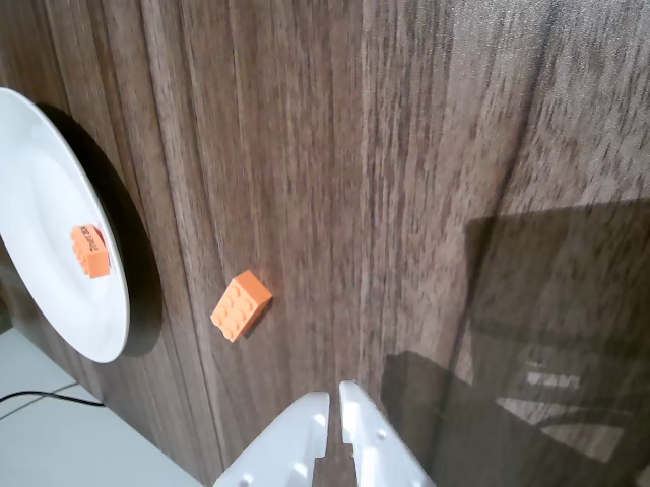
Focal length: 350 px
What is the direct line distance between the wood table at column 405, row 152 and the surface at column 173, row 83 in cm? Digits only.
Answer:
10.8
Tell me how far into the scene the wood table at column 405, row 152 sits, measured from the camera. Measure in cm. Digits only.
Answer:
10.6
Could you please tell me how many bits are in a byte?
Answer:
Eight bits.
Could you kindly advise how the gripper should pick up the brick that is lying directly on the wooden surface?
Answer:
Please line the jaws up with two opposite sides of the brick and close them gently so that it doesn't slip or twist.
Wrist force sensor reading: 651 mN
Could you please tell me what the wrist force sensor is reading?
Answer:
The wrist force sensor is reading 651 mN.
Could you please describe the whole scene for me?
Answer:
The photo looks down on a dark brown surface with a wood grain, where an orange toy brick lies in the open. A white plate at the left holds another orange brick, and the tips of a pale gripper reach in from the bottom edge. Shadows fall across the lower right, and a thin dark cable is visible in the bottom left corner.
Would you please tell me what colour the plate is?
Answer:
It is white.
